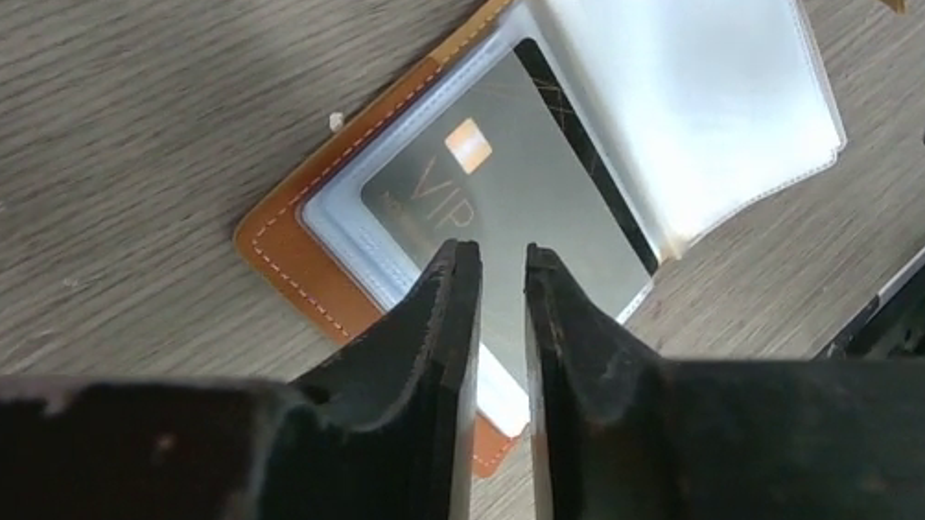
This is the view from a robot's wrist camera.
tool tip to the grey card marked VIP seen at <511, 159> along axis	2.9 centimeters.
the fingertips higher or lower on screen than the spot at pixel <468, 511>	Higher.
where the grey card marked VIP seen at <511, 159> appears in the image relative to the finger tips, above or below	Above.
